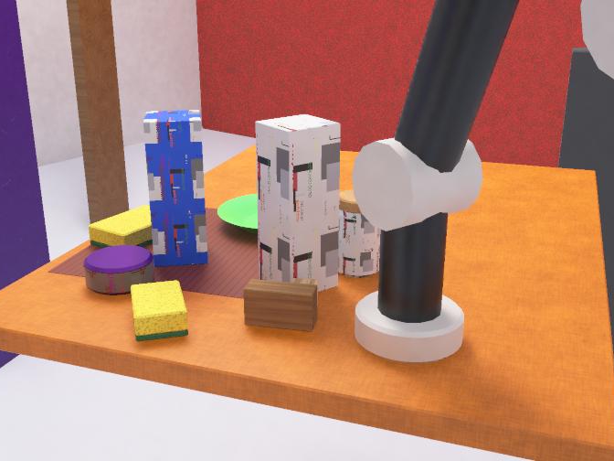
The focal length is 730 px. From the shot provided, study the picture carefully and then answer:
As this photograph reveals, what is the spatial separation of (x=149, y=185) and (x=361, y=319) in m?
0.340

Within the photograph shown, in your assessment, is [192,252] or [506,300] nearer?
[506,300]

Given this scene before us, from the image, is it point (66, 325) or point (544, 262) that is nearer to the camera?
point (66, 325)

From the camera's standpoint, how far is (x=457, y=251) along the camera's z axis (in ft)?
3.310

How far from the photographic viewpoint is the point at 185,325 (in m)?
0.772

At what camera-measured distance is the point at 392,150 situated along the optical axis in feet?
2.181

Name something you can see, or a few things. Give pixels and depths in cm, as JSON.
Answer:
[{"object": "sponge", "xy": [159, 310], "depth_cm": 76.8}, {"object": "can", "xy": [118, 269], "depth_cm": 85.9}, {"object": "block", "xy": [280, 305], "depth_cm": 78.2}, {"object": "box", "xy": [298, 198], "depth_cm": 82.1}]

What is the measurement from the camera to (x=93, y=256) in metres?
0.894

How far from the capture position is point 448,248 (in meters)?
1.019

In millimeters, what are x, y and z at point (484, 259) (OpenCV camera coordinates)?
(238, 39, 981)

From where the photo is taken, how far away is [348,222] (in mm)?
893

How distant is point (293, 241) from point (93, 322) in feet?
0.796

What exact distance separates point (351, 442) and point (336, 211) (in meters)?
1.154

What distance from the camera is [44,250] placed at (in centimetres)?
232.3

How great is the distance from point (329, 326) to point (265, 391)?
5.01 inches

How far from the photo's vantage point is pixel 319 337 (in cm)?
77.6

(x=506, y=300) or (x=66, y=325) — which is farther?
(x=506, y=300)

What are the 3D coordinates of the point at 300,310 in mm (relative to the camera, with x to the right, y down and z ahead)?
(-7, 86, 779)
